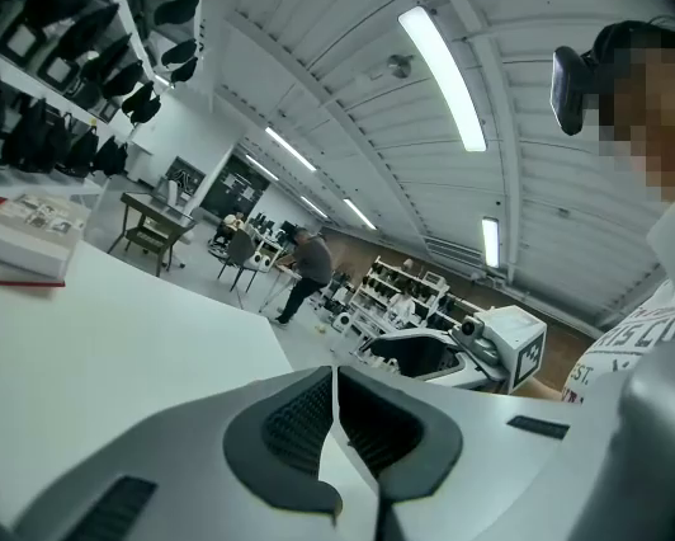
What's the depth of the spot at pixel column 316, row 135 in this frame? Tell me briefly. Around 299 centimeters.
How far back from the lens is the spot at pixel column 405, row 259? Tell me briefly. Close to 443 centimeters.
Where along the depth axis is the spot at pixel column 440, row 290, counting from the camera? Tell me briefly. Approximately 369 centimeters.
